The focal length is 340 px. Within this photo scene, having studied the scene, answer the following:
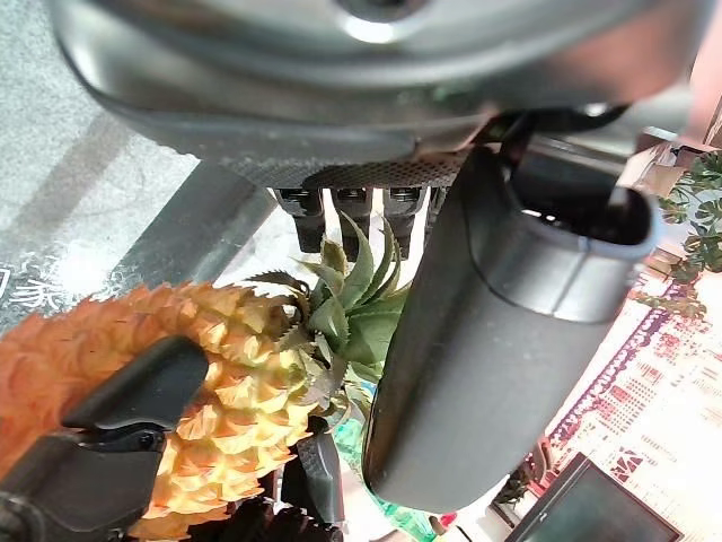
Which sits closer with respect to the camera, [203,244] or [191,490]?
[191,490]

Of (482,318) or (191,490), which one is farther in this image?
(191,490)

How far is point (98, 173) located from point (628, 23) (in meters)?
0.374

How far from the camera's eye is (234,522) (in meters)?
0.153

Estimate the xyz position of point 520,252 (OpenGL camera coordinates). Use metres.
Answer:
(0.021, 0.005, -0.049)

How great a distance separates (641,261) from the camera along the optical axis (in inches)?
2.00

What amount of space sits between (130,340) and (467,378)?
0.108 m

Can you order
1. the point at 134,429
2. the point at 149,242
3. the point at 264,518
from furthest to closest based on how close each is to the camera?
the point at 149,242, the point at 264,518, the point at 134,429

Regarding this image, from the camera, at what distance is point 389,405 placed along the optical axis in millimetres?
83

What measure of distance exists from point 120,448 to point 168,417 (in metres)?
0.013

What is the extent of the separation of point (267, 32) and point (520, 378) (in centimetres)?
6.4

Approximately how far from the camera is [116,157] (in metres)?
0.296

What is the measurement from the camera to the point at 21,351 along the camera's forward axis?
11.0 centimetres

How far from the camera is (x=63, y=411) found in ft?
0.330

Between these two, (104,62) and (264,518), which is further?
(264,518)

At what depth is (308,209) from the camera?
0.128m

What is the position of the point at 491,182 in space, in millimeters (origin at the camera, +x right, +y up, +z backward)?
(18, 16, -53)

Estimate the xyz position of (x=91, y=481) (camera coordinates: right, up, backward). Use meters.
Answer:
(-0.075, -0.051, -0.090)

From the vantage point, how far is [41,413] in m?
0.101

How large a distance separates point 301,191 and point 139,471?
0.323 feet

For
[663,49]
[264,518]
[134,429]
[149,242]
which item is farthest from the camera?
[149,242]

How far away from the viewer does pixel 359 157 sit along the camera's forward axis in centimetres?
6.2

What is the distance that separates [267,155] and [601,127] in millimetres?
54
